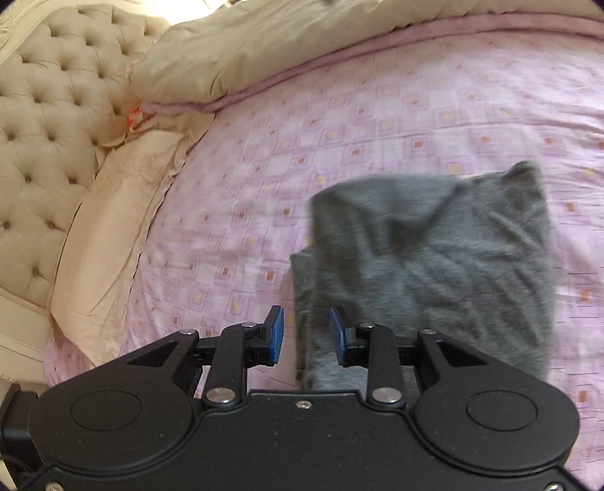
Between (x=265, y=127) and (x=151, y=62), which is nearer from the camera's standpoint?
(x=265, y=127)

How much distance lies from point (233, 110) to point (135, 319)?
0.51 meters

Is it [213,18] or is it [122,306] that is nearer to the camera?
[122,306]

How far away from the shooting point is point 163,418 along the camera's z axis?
0.148 feet

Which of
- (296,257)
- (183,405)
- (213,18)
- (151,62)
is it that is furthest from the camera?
(213,18)

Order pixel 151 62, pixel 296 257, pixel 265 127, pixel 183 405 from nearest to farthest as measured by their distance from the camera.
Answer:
pixel 183 405, pixel 296 257, pixel 265 127, pixel 151 62

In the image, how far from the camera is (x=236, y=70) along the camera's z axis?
544 mm

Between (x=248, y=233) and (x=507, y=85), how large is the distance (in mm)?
420

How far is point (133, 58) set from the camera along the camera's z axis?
0.79 meters

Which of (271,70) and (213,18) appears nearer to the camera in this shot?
(271,70)

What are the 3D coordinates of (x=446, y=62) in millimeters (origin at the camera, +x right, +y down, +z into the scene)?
(223, -298, 336)

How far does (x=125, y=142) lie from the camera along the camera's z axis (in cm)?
73.3

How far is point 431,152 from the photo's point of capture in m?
0.28

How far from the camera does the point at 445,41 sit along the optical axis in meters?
0.36

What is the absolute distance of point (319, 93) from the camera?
452 mm

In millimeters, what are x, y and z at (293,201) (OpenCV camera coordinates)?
(-16, -61, 356)

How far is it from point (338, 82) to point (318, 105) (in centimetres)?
6.9

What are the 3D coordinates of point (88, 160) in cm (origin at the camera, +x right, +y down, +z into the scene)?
(-73.9, -30.1, 71.0)

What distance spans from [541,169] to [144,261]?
661mm

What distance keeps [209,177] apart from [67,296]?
0.45 metres

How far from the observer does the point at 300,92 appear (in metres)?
0.48

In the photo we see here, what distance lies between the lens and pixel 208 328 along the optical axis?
0.34m

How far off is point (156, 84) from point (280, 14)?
38.4 centimetres
